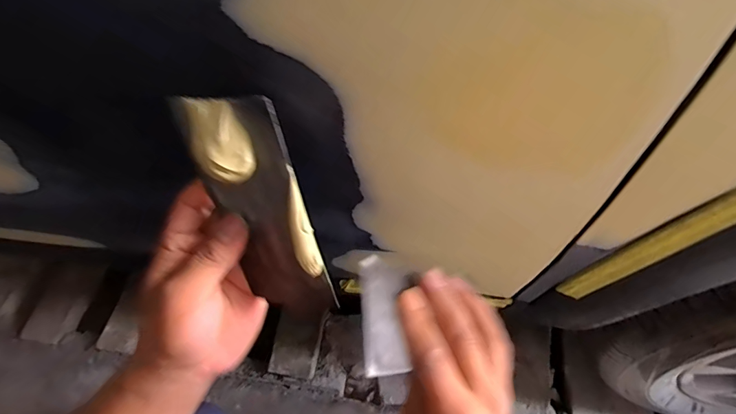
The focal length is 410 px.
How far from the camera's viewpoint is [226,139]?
21.7 centimetres

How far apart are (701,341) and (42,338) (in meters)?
1.33

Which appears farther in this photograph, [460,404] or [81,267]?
[81,267]

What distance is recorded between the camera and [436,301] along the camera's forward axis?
0.28 metres

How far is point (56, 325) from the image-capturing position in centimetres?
102.5

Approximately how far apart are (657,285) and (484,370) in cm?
24.3

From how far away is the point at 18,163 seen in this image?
1.285ft

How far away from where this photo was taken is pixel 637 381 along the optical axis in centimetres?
63.5

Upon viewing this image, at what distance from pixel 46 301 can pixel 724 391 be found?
4.699 feet

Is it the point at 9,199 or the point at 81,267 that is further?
the point at 81,267

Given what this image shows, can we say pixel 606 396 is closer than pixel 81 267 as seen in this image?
Yes

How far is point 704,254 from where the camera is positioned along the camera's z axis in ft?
1.11

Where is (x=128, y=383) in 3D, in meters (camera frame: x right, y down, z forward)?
(-0.149, 0.110, 0.257)

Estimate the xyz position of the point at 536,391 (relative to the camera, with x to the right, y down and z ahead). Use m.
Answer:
(0.368, 0.405, 0.904)

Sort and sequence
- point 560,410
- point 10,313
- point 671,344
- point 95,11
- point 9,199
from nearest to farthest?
point 95,11 < point 9,199 < point 671,344 < point 560,410 < point 10,313

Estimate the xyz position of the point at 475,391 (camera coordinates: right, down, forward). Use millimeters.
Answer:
(66, 114, 254)

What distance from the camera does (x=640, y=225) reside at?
34.5 cm

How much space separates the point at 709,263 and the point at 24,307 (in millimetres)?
1356

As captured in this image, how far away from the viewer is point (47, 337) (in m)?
1.02

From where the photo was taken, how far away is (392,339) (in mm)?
259

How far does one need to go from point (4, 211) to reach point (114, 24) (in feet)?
0.81

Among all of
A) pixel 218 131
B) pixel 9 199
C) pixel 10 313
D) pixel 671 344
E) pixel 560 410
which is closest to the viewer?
pixel 218 131

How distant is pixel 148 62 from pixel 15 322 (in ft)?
3.12
